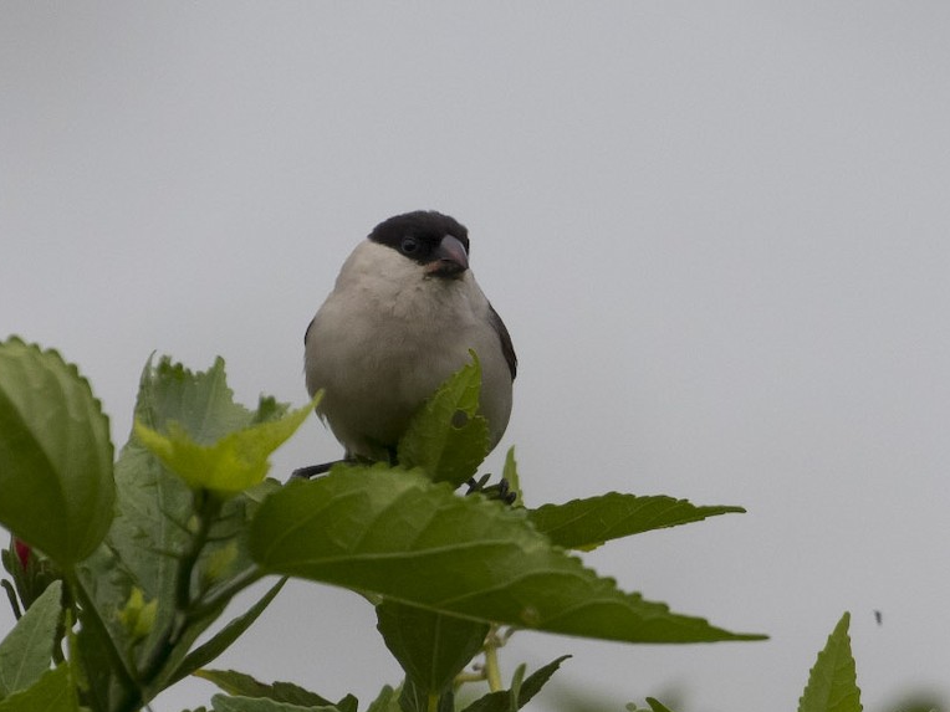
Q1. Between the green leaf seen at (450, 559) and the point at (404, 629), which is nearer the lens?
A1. Measured from the camera, the closer of the point at (404, 629) and the green leaf seen at (450, 559) is the green leaf seen at (450, 559).

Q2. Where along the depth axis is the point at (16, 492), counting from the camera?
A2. The estimated depth of the point at (16, 492) from the camera is 48.8 centimetres.

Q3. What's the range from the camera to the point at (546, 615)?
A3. The camera sees the point at (546, 615) at a depth of 48.8 centimetres.

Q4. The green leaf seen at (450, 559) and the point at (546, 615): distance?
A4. The green leaf seen at (450, 559) and the point at (546, 615) are 2.1 centimetres apart.

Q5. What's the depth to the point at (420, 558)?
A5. The camera sees the point at (420, 558) at a depth of 48.9 centimetres.

